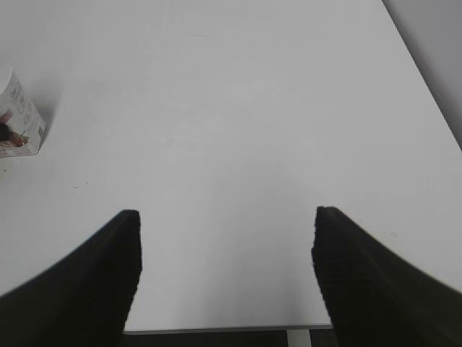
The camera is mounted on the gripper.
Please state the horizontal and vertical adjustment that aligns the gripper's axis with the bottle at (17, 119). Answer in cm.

It's 22.7 centimeters to the left and 4.9 centimeters down in the gripper's frame.

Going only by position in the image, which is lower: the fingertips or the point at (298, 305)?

In the image, the point at (298, 305) appears lower than the fingertips.

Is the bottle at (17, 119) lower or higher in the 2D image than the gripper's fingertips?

In the 2D image, the bottle at (17, 119) appears higher than the gripper's fingertips.

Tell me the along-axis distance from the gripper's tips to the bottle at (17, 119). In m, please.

Around 0.283 meters forward.

